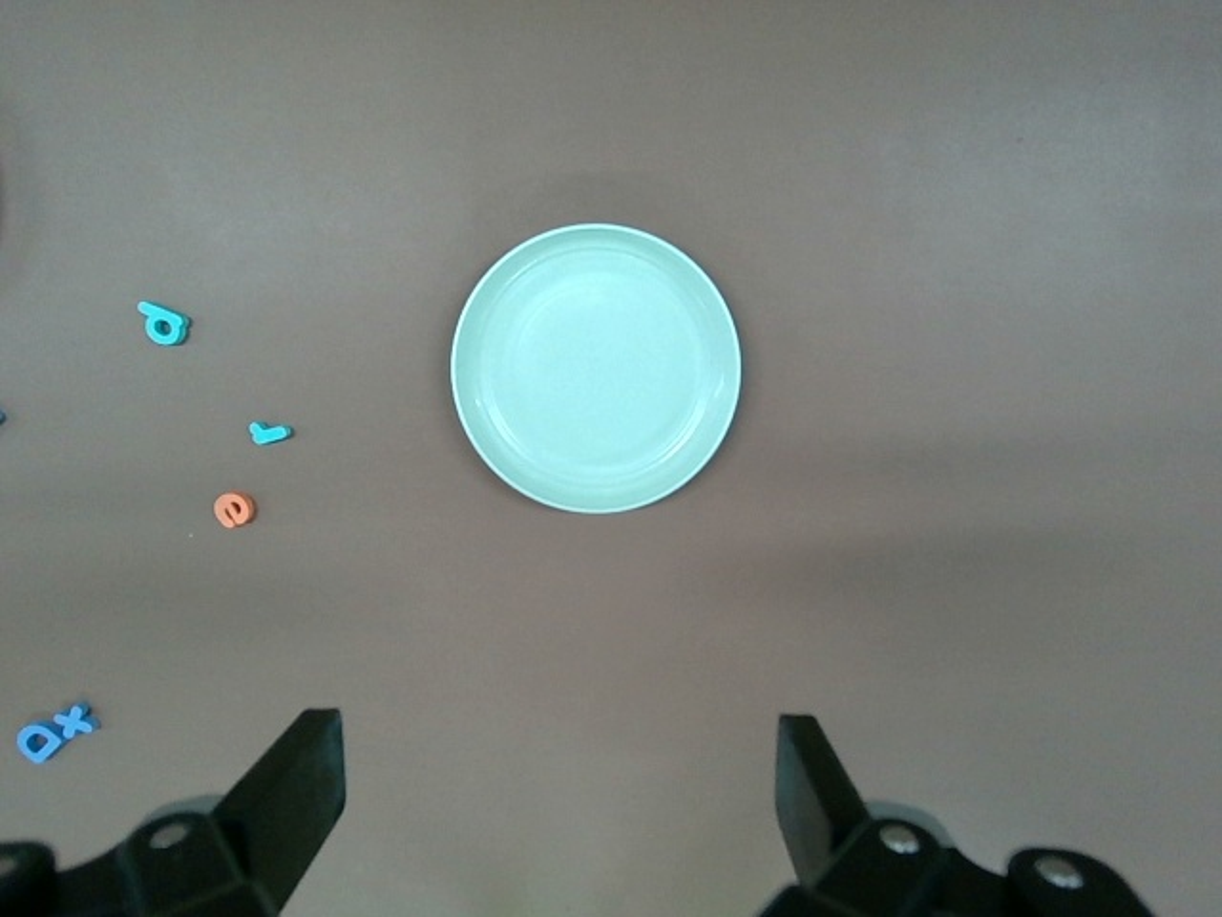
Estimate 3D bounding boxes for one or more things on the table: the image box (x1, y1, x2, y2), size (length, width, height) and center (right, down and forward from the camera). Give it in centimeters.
1. light turquoise plate: [451, 224, 741, 514]; [19.5, 19.4, 1.8]; [-1.0, -6.0, 52.2] cm

